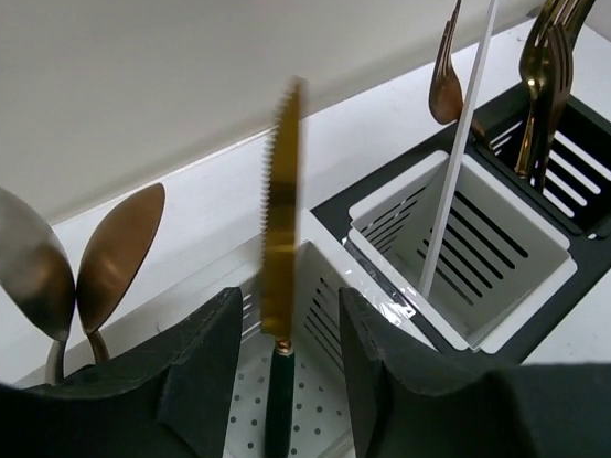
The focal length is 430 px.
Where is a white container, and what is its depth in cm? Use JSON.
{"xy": [505, 259], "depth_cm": 23.3}
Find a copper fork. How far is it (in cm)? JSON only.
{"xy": [445, 93], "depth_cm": 20.4}
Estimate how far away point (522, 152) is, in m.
0.26
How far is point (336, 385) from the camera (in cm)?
27.6
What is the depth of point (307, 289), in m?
0.21
